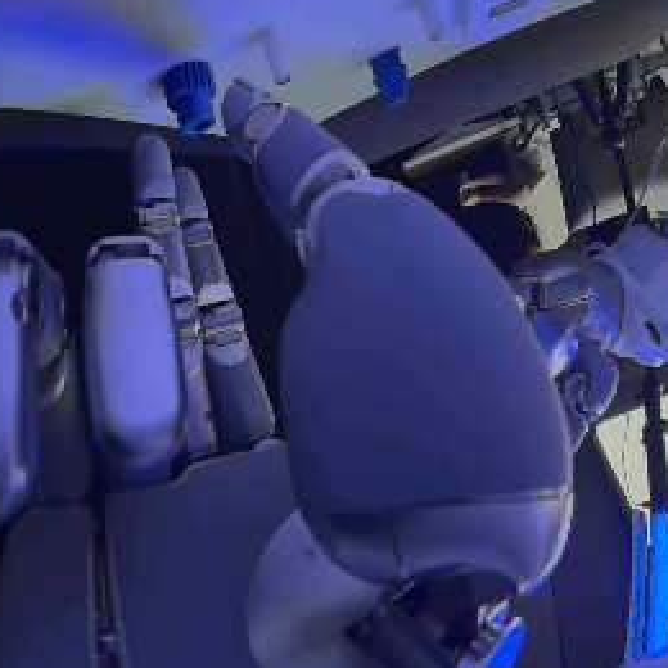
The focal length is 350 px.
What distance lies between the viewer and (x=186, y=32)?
9.1 cm

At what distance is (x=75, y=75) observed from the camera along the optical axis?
8.1 centimetres

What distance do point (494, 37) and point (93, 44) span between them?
9.51 inches

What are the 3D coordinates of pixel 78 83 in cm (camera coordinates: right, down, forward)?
(-9.0, -6.8, 8.6)

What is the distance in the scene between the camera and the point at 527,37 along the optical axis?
8.42 inches

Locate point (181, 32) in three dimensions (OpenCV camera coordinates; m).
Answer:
(-0.051, -0.081, 0.090)

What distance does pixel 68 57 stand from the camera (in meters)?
0.071

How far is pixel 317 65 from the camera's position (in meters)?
0.158

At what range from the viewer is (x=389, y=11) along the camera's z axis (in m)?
0.129

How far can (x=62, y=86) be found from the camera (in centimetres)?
8.2

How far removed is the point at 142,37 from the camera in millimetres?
83

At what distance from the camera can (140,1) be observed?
0.068 metres

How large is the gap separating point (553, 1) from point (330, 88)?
155 millimetres

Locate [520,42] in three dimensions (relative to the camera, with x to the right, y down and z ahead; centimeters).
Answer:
(16.2, -18.0, 22.1)
